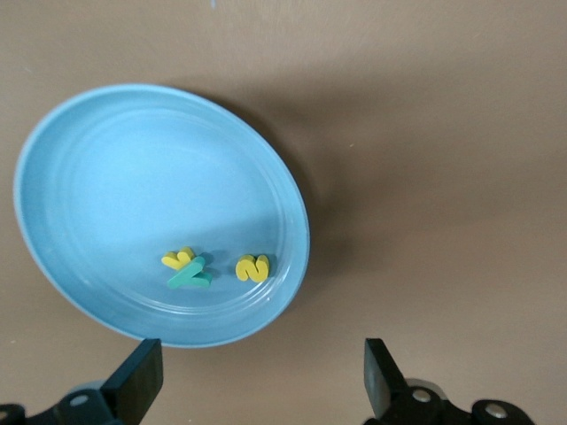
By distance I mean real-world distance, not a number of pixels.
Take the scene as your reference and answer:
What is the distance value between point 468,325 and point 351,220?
141mm

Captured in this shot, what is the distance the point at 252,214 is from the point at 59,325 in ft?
0.696

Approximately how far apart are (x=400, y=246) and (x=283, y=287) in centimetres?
9.2

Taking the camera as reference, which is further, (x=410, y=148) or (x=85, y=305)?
(x=85, y=305)

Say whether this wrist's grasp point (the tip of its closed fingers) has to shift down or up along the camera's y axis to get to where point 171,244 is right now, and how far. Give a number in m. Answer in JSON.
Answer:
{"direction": "up", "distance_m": 0.041}

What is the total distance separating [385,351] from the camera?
13.5cm

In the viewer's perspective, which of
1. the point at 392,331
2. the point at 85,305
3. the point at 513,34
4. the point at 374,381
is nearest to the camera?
the point at 374,381

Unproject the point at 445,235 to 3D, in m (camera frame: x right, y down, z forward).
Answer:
(0.116, 0.014, 0.250)

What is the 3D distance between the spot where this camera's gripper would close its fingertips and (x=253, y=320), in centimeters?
10.2

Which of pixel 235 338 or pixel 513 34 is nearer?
pixel 513 34

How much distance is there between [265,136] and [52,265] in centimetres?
18.1

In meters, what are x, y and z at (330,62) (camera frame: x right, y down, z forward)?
(0.026, -0.092, 0.204)

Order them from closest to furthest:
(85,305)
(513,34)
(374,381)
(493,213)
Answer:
(374,381) < (513,34) < (493,213) < (85,305)

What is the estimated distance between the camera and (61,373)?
0.329 meters

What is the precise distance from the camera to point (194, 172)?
0.759ft

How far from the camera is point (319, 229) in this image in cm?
25.2

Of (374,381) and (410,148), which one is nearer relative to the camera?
(374,381)

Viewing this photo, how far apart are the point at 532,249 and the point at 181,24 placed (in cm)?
28.4

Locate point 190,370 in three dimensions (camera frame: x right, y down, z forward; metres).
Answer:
(-0.090, 0.144, 0.320)

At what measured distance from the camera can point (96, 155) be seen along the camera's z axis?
22.7cm

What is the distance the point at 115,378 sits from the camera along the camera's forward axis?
11.7 cm

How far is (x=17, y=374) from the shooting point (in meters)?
0.332

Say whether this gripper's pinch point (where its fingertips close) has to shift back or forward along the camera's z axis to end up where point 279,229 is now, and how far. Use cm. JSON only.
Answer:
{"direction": "forward", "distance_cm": 7.7}

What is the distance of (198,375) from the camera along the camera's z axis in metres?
0.322

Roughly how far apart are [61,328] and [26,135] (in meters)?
0.174

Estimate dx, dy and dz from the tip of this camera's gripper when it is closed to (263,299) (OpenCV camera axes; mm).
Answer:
(-7, 1, 97)

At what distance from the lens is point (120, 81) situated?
214 mm
